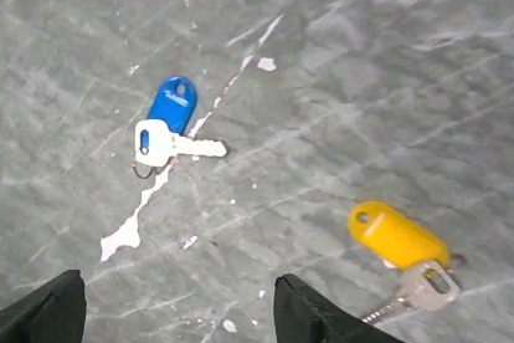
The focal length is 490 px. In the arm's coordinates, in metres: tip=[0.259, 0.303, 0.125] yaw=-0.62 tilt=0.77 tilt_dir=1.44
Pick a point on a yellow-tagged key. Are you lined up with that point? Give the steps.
Yellow-tagged key: at (385, 231)
Where the gripper would land if lowered vertically: (285, 212)
Gap right in the picture ≈ 0.050 m
Gap up in the picture ≈ -0.004 m
Picture right, in the arm's axes = (cos(yaw), sin(yaw)) = (cos(-0.62), sin(-0.62)) = (0.814, -0.581)
Picture up, in the arm's axes = (-sin(yaw), cos(yaw)) = (0.581, 0.814)
Move = gap right × picture right + gap up × picture up = 0.050 × (0.814, -0.581) + (-0.004) × (0.581, 0.814) = (0.038, -0.032) m
Goal = tip + move = (0.259, 0.303) + (0.038, -0.032) = (0.297, 0.271) m
Distance to move = √(0.038² + (-0.032)²) = 0.050 m
Lined up (within 0.02 m)? 0.050 ≥ 0.02, so no
